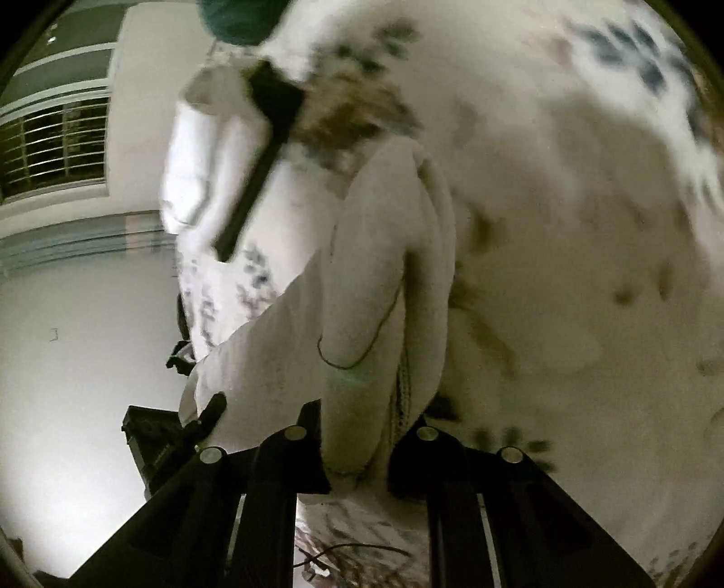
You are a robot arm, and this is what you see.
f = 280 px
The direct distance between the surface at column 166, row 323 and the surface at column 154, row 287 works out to 0.32 m.
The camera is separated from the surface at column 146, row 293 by 1.64 m.
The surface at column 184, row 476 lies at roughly 0.06 m from the camera.
